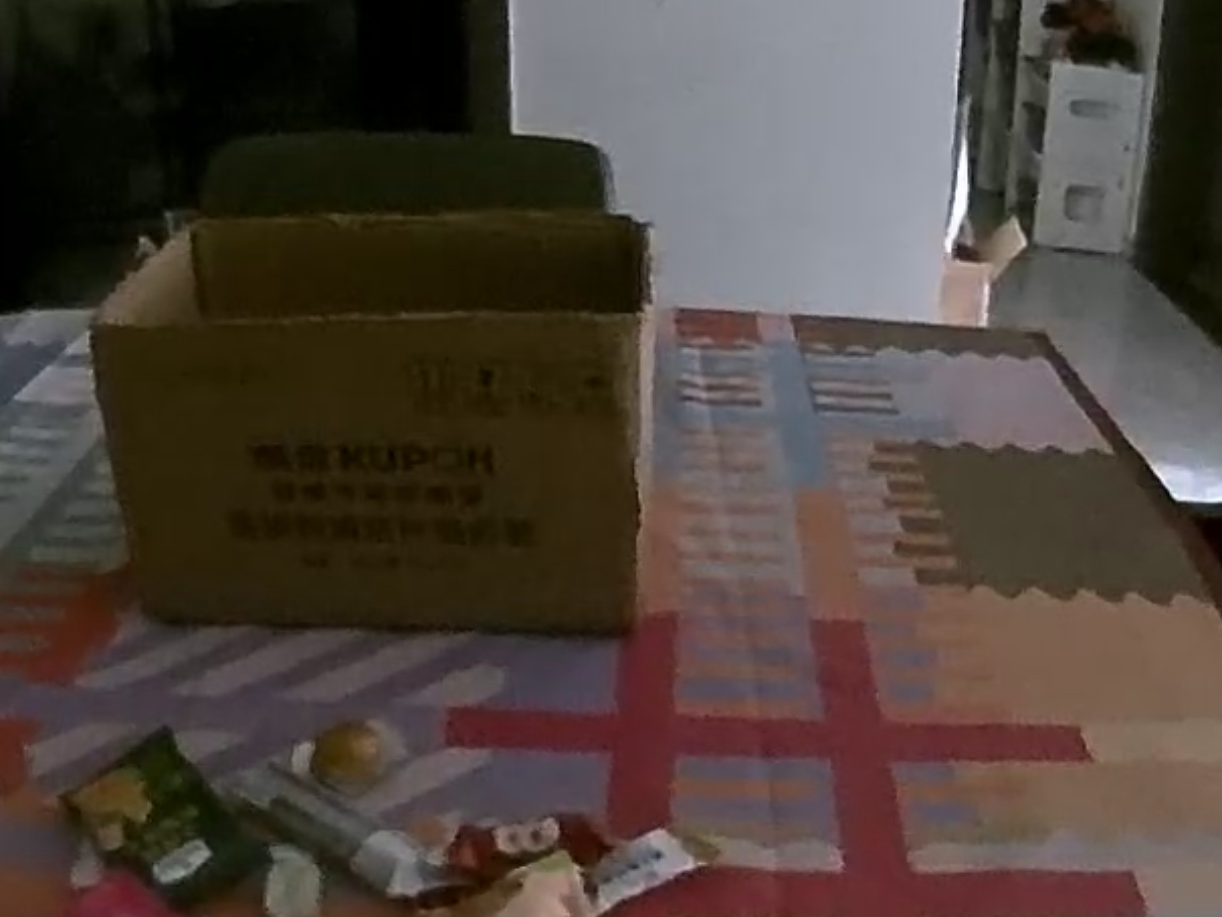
Imagine arms parked at each side of the frame. Which arm, right or left, would need to stretch less to reach the brown cardboard box located at (x=354, y=423)?
Left.
After turning this image 90 degrees to the right, is the brown cardboard box located at (x=354, y=423) in the top or bottom half?
Top.
